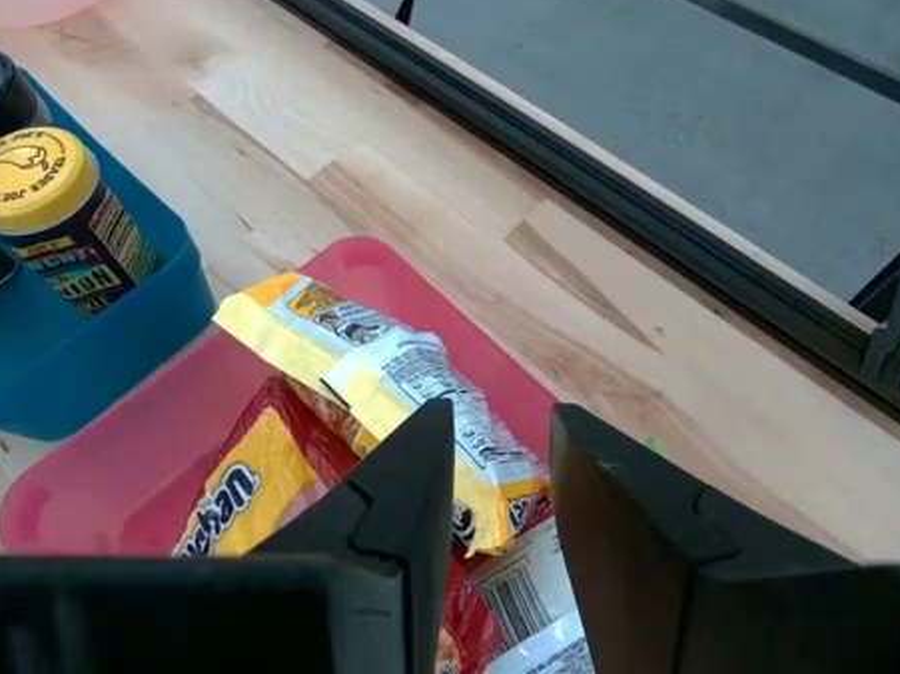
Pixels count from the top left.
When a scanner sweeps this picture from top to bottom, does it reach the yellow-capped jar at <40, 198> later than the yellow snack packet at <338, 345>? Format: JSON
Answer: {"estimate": "no"}
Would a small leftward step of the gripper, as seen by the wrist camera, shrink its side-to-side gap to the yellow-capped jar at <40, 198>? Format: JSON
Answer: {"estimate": "yes"}
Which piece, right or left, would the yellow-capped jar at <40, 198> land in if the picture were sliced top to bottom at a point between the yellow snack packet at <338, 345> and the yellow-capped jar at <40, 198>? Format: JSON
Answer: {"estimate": "left"}
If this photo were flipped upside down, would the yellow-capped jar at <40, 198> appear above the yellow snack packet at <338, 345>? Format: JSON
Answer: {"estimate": "no"}
